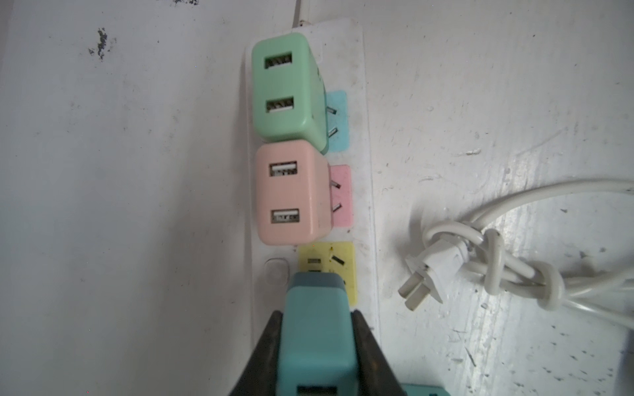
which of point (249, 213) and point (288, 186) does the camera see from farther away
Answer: point (249, 213)
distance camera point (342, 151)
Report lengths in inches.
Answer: 5.2
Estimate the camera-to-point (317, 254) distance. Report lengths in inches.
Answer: 5.2
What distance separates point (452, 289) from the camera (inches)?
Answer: 5.7
